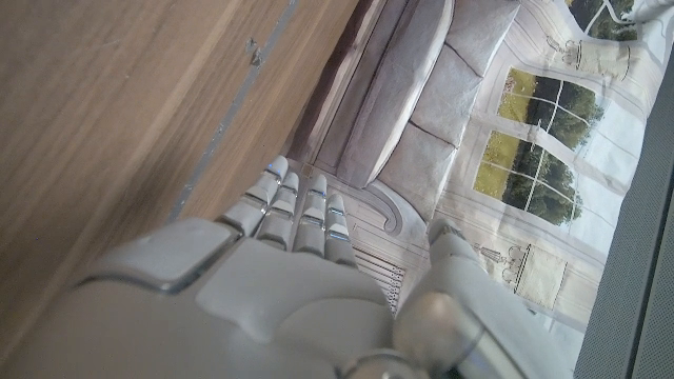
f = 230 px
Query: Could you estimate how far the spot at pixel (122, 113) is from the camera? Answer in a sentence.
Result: That's 139 mm.
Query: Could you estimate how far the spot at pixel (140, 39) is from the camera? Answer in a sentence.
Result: That's 130 mm.
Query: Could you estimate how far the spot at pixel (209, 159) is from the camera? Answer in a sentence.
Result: That's 255 mm.
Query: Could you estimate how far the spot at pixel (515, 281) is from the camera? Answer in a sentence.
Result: That's 543 mm.
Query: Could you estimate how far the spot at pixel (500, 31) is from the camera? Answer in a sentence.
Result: That's 592 mm.
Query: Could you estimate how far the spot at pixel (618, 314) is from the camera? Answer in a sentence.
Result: That's 692 mm.
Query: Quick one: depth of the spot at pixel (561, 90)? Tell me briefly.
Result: Close to 594 mm.
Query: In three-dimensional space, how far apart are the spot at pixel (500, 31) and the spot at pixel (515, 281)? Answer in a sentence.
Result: It's about 572 mm.
